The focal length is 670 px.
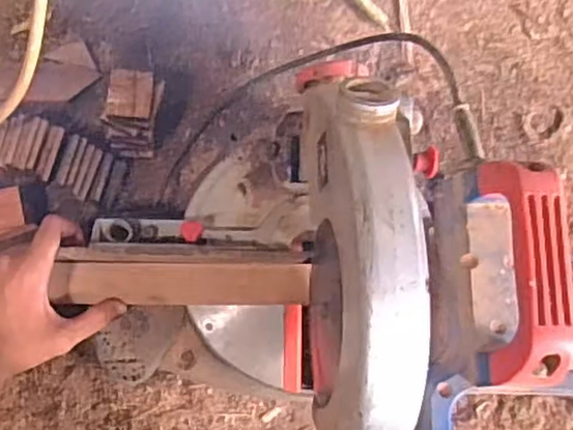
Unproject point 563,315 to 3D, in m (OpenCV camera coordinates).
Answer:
(0.137, 0.053, 0.366)

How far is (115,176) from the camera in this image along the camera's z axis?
1.958ft

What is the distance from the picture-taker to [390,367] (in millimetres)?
378

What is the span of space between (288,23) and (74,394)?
0.40m

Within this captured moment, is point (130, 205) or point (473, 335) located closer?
point (473, 335)

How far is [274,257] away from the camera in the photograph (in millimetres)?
562

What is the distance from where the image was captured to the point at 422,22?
705mm

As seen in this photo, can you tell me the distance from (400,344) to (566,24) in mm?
478

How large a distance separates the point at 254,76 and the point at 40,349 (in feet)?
1.04

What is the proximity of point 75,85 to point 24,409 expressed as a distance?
300mm

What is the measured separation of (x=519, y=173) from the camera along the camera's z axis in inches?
15.30

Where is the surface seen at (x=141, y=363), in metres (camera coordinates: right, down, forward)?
(-0.125, 0.126, 0.546)

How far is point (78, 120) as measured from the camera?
2.021 feet

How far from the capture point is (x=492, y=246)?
428mm

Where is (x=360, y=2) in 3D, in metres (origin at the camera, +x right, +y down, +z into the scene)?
(0.062, -0.196, 0.674)

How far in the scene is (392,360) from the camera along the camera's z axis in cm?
37.8

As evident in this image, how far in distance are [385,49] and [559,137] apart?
0.614 feet

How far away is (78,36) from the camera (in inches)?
24.92

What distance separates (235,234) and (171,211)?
0.08m
